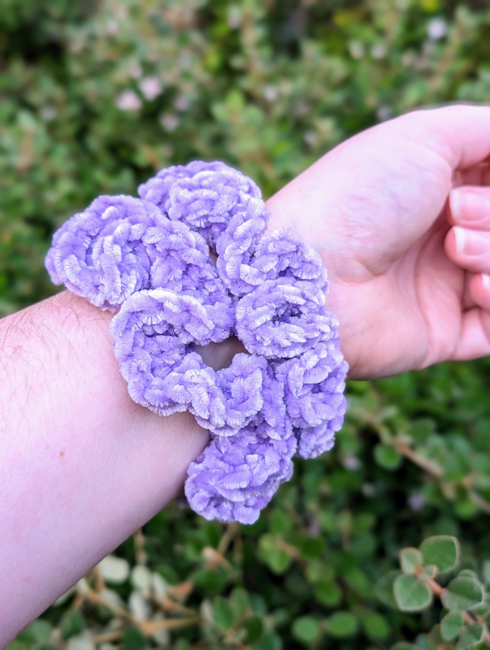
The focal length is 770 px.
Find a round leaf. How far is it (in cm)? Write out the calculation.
Location: (440, 552)
Opposite edges: (420, 545), (458, 557)
Span in pixels = √((458 − 420)² + (557 − 545)²) = 40 px
True span ≈ 1.8 cm
Depth = focal length × true span ÷ span in pixels = 770 × 1.8 ÷ 40 = 34.6 cm
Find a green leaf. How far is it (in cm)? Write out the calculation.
Location: (462, 594)
Opposite edges: (442, 601), (482, 587)
Span in pixels = √((482 − 442)² + (601 − 587)²) = 42 px
True span ≈ 1.9 cm
Depth = focal length × true span ÷ span in pixels = 770 × 1.9 ÷ 42 = 34.8 cm
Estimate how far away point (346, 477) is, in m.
0.486
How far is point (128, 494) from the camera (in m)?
0.369
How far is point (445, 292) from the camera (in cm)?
49.4
